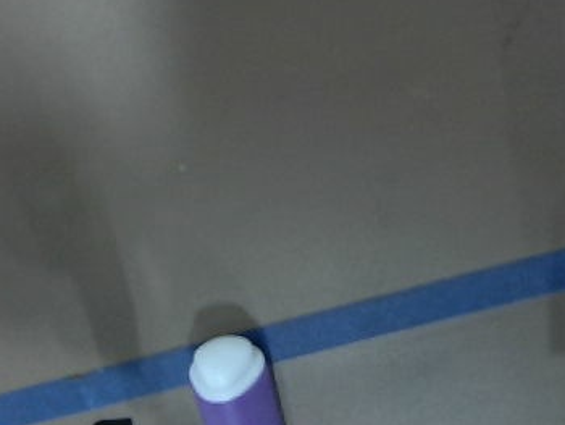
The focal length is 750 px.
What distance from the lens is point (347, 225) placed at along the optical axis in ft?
0.476

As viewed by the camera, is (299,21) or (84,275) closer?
(299,21)

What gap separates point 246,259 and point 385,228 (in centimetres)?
2.8

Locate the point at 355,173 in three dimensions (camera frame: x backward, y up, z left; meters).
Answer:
(-0.140, 0.007, -0.014)

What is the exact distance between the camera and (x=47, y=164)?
138mm

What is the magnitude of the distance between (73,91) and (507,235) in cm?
8.6

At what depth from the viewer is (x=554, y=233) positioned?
0.480 ft

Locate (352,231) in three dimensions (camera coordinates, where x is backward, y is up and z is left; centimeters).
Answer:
(-14.6, -0.4, -1.4)

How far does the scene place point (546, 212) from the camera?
0.473 feet

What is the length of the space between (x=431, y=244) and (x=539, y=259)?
0.022 metres

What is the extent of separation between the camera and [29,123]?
0.135 meters

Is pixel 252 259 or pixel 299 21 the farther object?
pixel 252 259

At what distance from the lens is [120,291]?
15.2 centimetres

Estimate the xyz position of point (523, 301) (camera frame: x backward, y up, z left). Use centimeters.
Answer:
(-15.4, -1.8, -5.0)

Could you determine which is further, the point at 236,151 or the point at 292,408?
the point at 292,408

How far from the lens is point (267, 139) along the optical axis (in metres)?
0.136

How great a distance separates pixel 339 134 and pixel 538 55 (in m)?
0.038

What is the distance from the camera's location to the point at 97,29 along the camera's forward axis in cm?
12.6

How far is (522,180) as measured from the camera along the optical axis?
14.1 centimetres

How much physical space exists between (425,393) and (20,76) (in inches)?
4.15

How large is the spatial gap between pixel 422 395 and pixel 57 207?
0.087 metres
